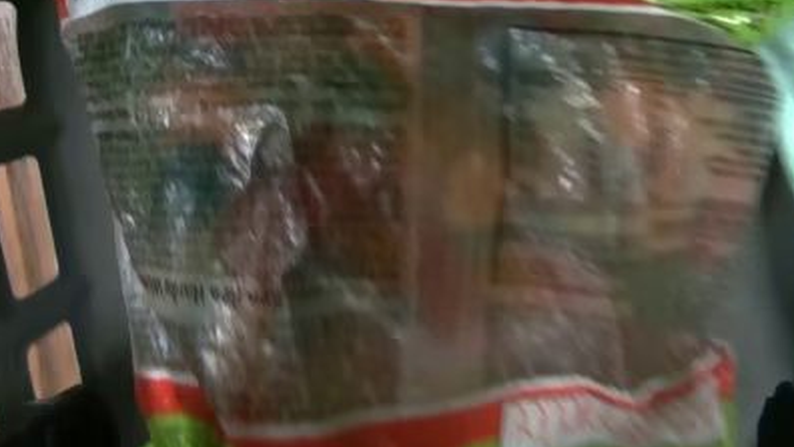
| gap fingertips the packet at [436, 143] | 4 centimeters. |
